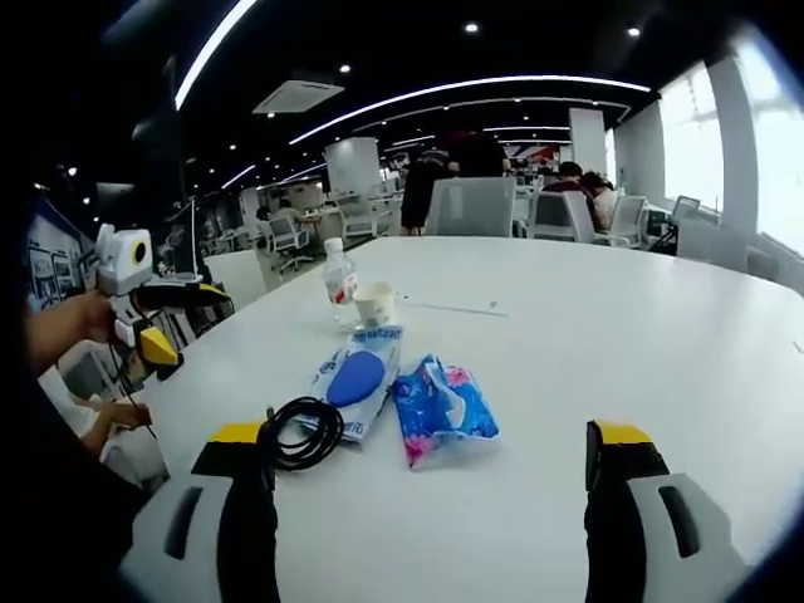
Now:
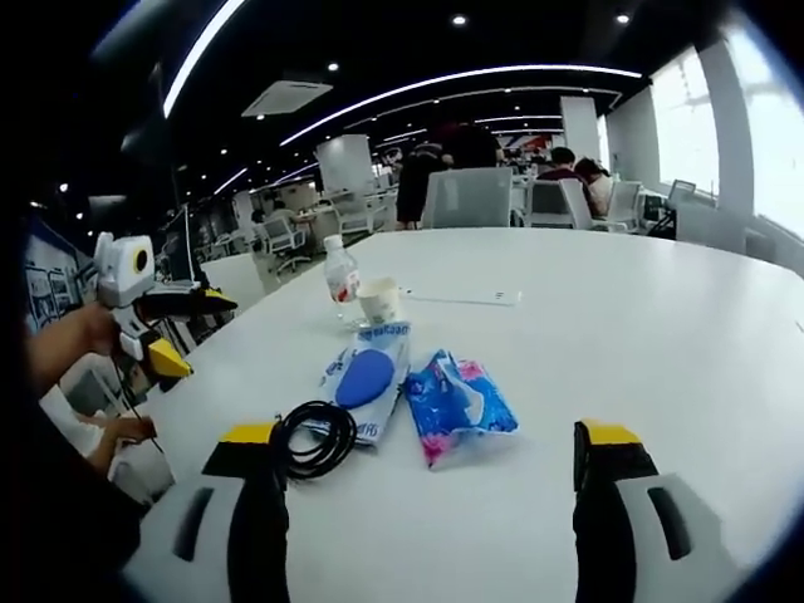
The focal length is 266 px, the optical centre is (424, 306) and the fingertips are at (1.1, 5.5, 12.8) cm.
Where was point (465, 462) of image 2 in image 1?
[445, 464]
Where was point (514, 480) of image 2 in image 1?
[491, 484]
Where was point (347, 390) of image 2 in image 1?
[338, 389]
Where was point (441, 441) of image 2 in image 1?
[423, 443]
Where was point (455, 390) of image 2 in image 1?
[440, 394]
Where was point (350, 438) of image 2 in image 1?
[337, 434]
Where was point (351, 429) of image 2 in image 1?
[338, 425]
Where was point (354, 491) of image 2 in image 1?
[340, 486]
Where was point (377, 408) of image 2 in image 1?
[365, 408]
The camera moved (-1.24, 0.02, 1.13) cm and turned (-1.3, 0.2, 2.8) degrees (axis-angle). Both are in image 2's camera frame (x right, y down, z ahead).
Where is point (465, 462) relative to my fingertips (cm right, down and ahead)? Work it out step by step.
In image 1: (445, 464)
Lens distortion: too large to triangulate
Depth by eye ~ 23.5 cm
Right of the camera ~ 4.1 cm
Down from the camera ~ 15.9 cm
Offset = (right, down, depth) - fingertips = (4.1, 15.9, 23.5) - (1.1, 5.5, 12.8) = (3.0, 10.4, 10.7) cm
Between the fingers? no
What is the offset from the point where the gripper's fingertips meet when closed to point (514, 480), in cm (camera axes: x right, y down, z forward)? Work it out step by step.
In image 1: (491, 484)
Lens distortion: too large to triangulate
Depth by eye ~ 20.7 cm
Right of the camera ~ 8.7 cm
Down from the camera ~ 16.9 cm
Offset = (right, down, depth) - fingertips = (8.7, 16.9, 20.7) - (1.1, 5.5, 12.8) = (7.6, 11.4, 7.9) cm
Between the fingers? no
